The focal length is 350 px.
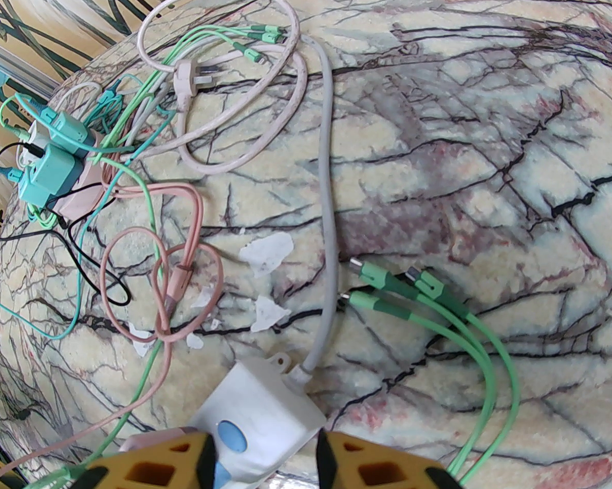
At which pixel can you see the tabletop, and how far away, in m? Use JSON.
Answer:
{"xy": [435, 137], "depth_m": 0.185}

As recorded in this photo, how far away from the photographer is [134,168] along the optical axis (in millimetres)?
288

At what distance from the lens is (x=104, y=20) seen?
1.365ft

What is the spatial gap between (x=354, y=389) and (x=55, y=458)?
339 mm

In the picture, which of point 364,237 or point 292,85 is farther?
point 292,85

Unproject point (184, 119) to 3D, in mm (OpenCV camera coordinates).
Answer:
(-102, -108, 268)

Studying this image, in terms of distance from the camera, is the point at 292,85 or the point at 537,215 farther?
the point at 292,85

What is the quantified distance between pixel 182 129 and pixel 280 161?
0.342 feet

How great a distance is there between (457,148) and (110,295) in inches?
10.99

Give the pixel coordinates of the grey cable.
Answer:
(327, 189)

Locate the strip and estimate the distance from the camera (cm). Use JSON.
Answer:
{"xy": [260, 414], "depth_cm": 14.2}

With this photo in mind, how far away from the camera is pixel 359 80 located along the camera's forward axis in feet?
0.712

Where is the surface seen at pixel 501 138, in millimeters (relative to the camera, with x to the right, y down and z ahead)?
(116, -61, 168)

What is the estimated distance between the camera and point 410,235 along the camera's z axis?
0.578 ft

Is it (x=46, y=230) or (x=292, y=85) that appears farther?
(x=46, y=230)

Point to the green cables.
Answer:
(380, 278)

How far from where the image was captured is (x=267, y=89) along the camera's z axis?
0.813 feet

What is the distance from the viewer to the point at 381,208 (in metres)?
0.187

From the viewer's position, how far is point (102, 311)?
9.99 inches

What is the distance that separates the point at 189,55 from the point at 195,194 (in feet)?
0.625

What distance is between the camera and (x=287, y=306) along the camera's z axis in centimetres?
19.2
